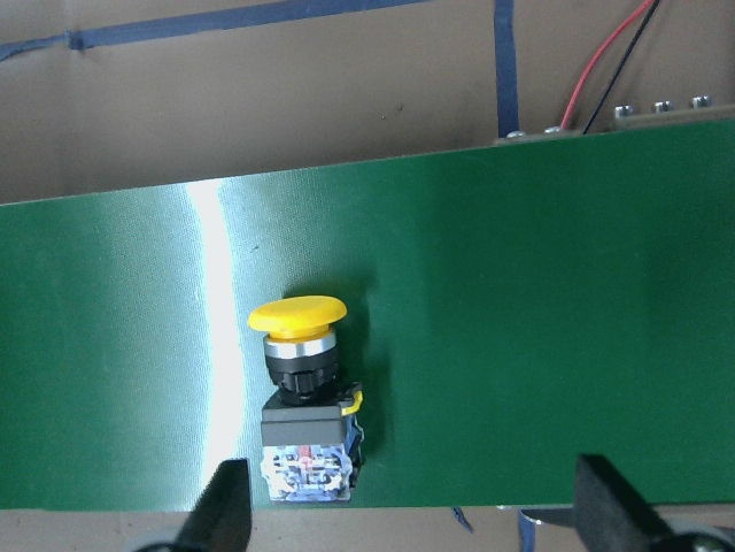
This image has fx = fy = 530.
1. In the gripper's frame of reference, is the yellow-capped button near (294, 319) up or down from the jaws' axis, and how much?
It's 1.4 inches up.
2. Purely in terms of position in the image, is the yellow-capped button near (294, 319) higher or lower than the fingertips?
In the image, the yellow-capped button near (294, 319) appears higher than the fingertips.
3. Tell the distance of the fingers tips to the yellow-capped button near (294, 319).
Looks like 2.9 inches.
